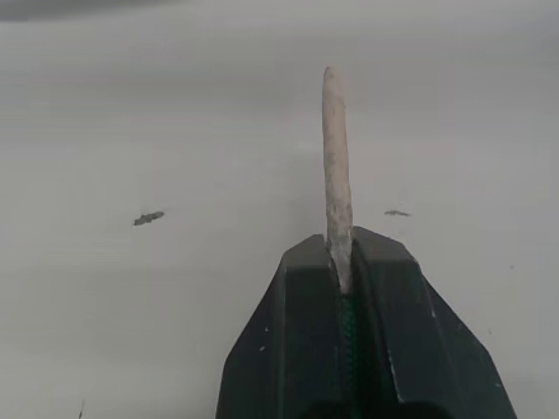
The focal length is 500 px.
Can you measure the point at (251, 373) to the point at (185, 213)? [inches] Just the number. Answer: 2.8
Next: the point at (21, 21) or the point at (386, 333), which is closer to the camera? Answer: point at (386, 333)
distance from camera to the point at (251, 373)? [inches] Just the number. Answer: 2.5
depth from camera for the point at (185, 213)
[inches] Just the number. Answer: 5.0
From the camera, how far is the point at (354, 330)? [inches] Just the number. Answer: 3.0
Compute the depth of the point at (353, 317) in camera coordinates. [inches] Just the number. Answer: 3.0
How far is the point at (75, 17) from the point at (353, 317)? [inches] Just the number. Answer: 6.4
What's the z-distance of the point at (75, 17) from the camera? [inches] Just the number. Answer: 7.2
